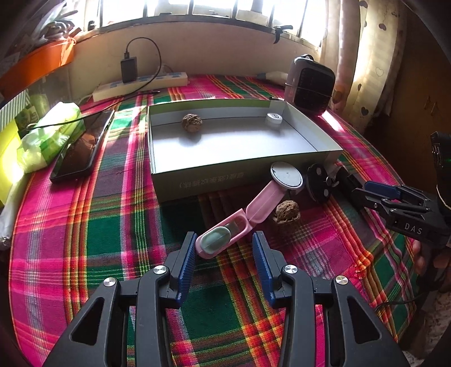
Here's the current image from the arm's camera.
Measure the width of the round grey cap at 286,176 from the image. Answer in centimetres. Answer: 3.4 centimetres
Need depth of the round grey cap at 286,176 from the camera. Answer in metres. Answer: 0.149 metres
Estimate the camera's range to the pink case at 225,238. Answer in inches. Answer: 4.4 inches
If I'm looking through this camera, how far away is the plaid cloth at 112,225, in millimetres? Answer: 128 millimetres
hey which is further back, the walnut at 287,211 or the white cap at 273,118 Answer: The white cap
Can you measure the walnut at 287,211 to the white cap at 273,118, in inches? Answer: 7.0 inches
